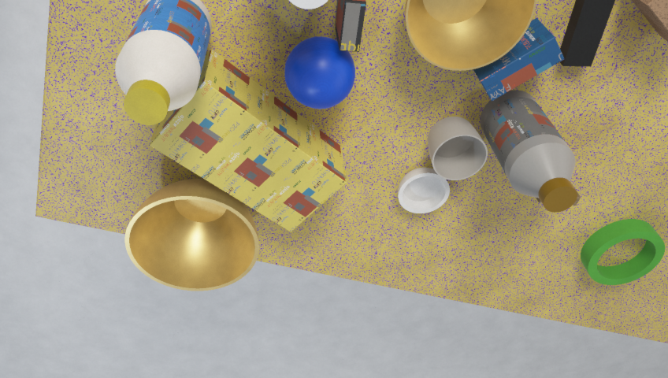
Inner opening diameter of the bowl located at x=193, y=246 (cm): 13.0
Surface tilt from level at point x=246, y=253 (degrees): 76
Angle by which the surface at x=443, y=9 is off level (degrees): 0
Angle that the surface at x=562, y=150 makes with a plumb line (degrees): 33
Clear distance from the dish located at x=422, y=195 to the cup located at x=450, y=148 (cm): 1.4
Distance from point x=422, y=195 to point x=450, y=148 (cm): 7.3
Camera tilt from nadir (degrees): 38
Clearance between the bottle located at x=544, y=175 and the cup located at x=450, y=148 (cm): 0.5
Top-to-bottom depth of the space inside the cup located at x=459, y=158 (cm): 3.6
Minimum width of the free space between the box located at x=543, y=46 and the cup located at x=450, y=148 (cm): 4.3
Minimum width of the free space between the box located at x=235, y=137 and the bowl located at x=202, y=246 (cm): 0.7
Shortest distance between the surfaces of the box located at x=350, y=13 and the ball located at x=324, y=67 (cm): 0.4
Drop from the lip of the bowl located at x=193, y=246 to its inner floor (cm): 7.3
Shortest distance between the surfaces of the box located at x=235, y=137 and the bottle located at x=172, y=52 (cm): 0.7
